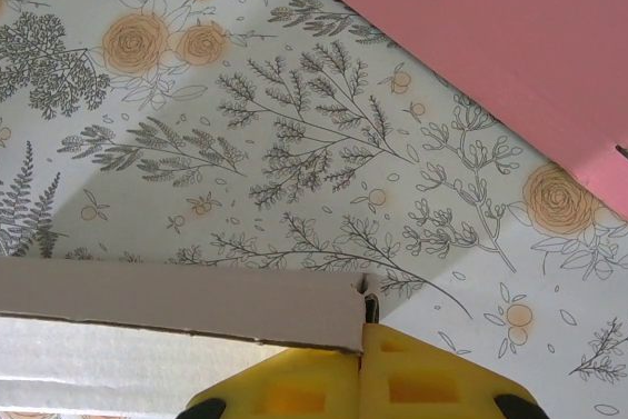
If you pull the pink cardboard at (561, 20) toward the centre of the photo, on which side of it are you, right or left? -> left
If this picture were projected onto a translucent screen, which side would the pink cardboard at (561, 20) be on for someone watching from behind it: left or right? -> left
